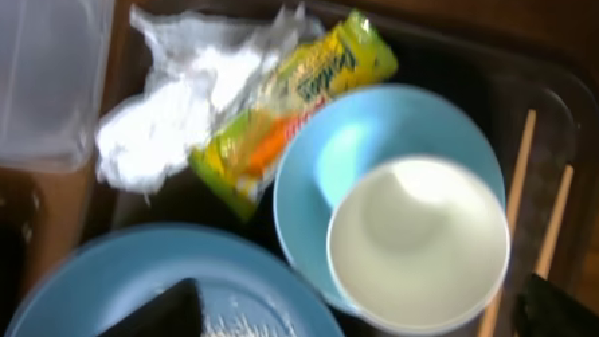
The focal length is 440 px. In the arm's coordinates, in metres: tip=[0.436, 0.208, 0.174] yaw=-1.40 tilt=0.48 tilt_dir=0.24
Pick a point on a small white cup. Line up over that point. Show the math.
Small white cup: at (390, 266)
Spot straight below the gripper: (361, 241)
Offset right in the image ≈ 0.014 m
Offset up in the image ≈ -0.013 m
Image right, in the arm's axes = (cos(yaw), sin(yaw)) = (cos(-1.40), sin(-1.40)) = (0.170, -0.985)
Image up, in the arm's axes = (-sin(yaw), cos(yaw)) = (0.985, 0.170)
Move = offset right * image right + offset up * image up = 0.014 * (0.170, -0.985) + (-0.013) * (0.985, 0.170) = (-0.010, -0.016) m
Target = tip + move = (0.436, 0.208) + (-0.010, -0.016) = (0.426, 0.192) m
Length of the move = sqrt((-0.010)^2 + (-0.016)^2) = 0.019 m
Lined up before moving (within 0.02 m)? 0.019 < 0.02, so yes
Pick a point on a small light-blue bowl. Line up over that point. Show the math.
Small light-blue bowl: at (390, 122)
Spot straight below the gripper: (361, 241)
Offset right in the image ≈ 0.014 m
Offset up in the image ≈ 0.059 m
Image right, in the arm's axes = (cos(yaw), sin(yaw)) = (cos(-1.40), sin(-1.40)) = (0.170, -0.985)
Image up, in the arm's axes = (-sin(yaw), cos(yaw)) = (0.985, 0.170)
Move = offset right * image right + offset up * image up = 0.014 * (0.170, -0.985) + 0.059 * (0.985, 0.170) = (0.060, -0.004) m
Target = tip + move = (0.436, 0.208) + (0.060, -0.004) = (0.496, 0.204) m
Length of the move = sqrt(0.060^2 + (-0.004)^2) = 0.060 m
Lined up before moving (within 0.02 m)? 0.060 >= 0.02, so no
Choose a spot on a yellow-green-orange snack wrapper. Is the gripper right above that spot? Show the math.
Yellow-green-orange snack wrapper: at (345, 62)
Spot straight below the gripper: (361, 241)
Offset right in the image ≈ -0.010 m
Offset up in the image ≈ 0.099 m
Image right, in the arm's axes = (cos(yaw), sin(yaw)) = (cos(-1.40), sin(-1.40)) = (0.170, -0.985)
Image up, in the arm's axes = (-sin(yaw), cos(yaw)) = (0.985, 0.170)
Move = offset right * image right + offset up * image up = -0.010 * (0.170, -0.985) + 0.099 * (0.985, 0.170) = (0.096, 0.027) m
Target = tip + move = (0.436, 0.208) + (0.096, 0.027) = (0.532, 0.235) m
Length of the move = sqrt(0.096^2 + 0.027^2) = 0.100 m
Lined up (within 0.02 m)? 0.100 >= 0.02, so no
